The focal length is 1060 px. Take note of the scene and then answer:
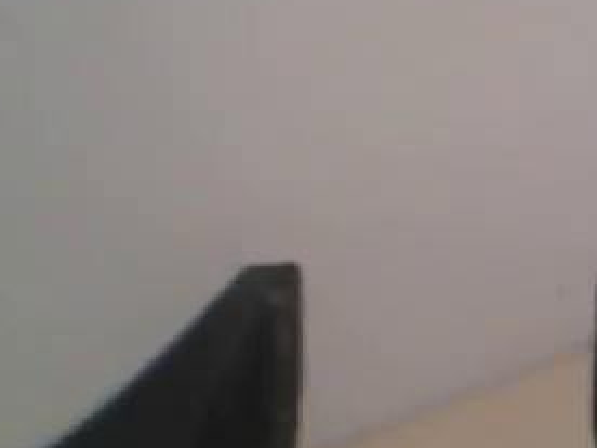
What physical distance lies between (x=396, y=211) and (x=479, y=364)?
11.3 cm

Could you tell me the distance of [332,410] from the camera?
2.060 ft

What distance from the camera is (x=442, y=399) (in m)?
0.640

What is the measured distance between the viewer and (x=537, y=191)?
61.0cm

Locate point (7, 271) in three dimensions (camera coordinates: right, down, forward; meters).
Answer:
(-0.141, 0.021, 0.560)

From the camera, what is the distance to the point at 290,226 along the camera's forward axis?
23.01 inches

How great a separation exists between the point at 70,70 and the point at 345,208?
0.160m

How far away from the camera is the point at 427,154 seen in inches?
23.13

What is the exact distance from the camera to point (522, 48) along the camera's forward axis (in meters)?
0.578

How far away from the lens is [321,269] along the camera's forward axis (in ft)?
1.959

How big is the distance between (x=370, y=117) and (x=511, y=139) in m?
0.085

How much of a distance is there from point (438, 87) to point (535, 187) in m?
0.088

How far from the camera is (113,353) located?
58.7cm

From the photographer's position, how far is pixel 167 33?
21.18 inches

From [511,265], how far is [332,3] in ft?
0.627

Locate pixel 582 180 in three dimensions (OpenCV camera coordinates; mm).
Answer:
(166, -24, 614)

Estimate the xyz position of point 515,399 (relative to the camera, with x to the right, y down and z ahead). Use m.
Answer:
(0.129, 0.104, 0.645)

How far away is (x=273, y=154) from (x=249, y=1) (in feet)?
0.271
